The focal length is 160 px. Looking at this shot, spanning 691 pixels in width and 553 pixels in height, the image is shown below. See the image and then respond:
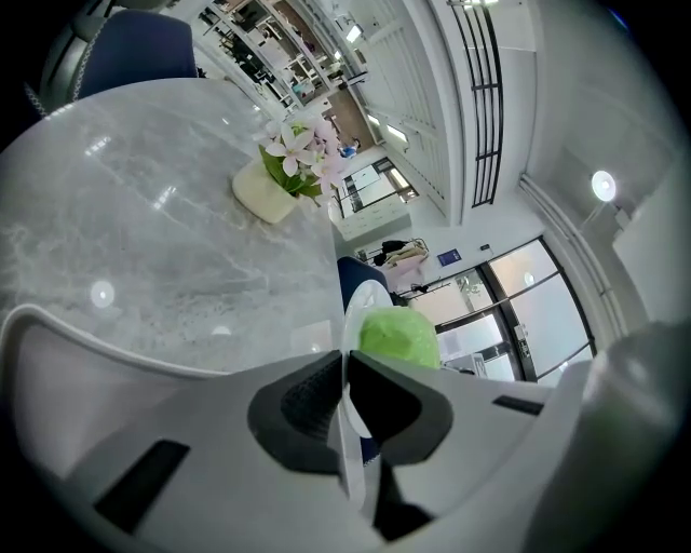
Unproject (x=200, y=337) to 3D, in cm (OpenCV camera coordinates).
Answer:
(-14.4, 6.3, 12.4)

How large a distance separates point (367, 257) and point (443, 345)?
251.1 cm

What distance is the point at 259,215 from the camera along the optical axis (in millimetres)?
263

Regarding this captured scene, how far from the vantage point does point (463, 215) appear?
118.13 inches

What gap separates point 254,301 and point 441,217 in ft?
14.540

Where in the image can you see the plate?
(362, 314)

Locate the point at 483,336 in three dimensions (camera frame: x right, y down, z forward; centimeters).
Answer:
(261.4, 118.2, 245.2)

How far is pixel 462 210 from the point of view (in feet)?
9.511

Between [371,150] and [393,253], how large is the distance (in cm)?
469.4

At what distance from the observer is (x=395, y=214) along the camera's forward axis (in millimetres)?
3711

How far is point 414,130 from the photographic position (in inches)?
113.32

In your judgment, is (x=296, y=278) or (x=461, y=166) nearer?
(x=296, y=278)

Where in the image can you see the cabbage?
(398,336)

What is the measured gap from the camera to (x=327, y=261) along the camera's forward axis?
0.470 m

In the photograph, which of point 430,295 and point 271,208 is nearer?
point 271,208

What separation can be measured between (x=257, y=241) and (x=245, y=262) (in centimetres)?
5.2

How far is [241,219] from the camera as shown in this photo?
0.227m

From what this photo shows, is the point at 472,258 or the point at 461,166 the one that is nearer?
the point at 461,166

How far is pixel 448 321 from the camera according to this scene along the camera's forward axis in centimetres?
285.8
